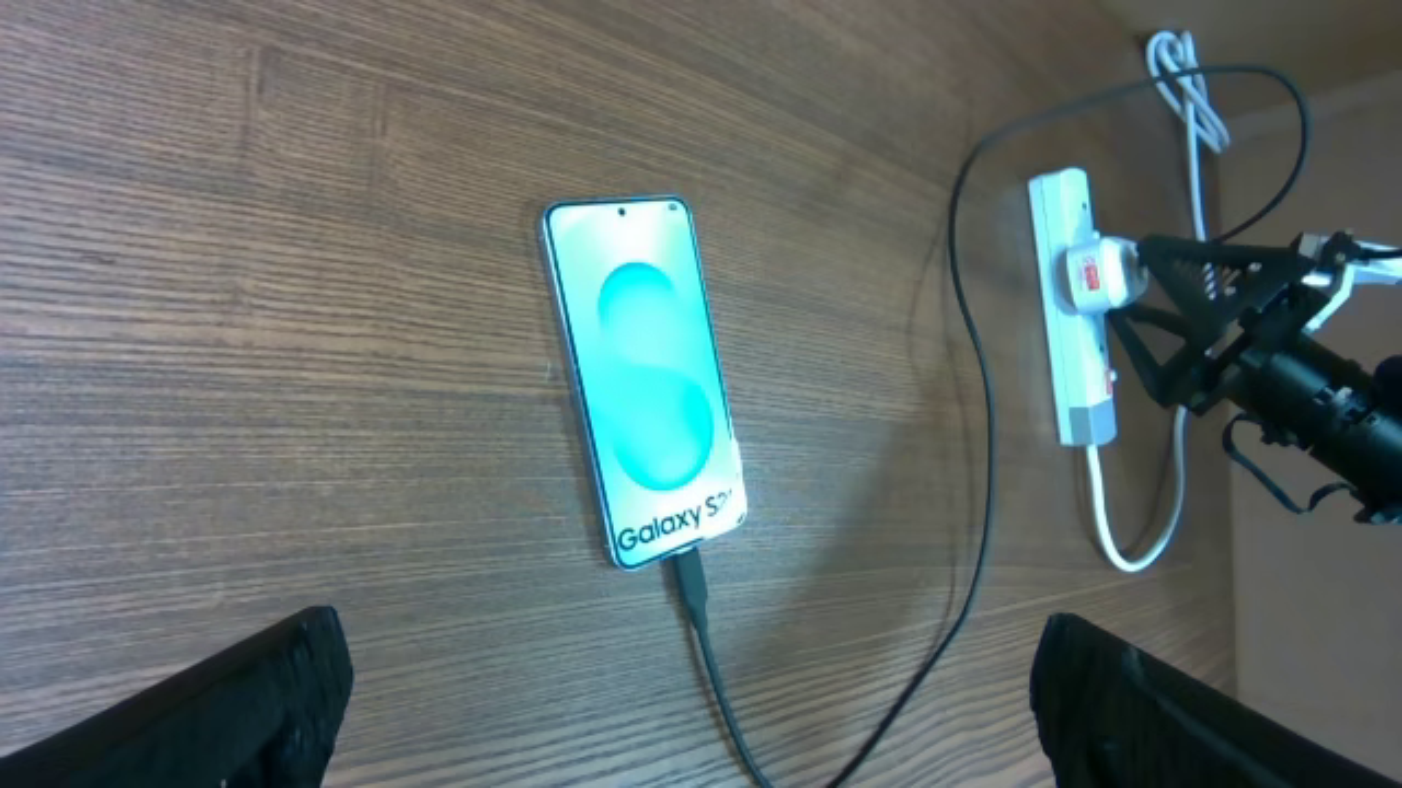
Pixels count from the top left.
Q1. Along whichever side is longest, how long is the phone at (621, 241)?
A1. 0.15m

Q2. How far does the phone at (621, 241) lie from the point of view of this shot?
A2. 0.28m

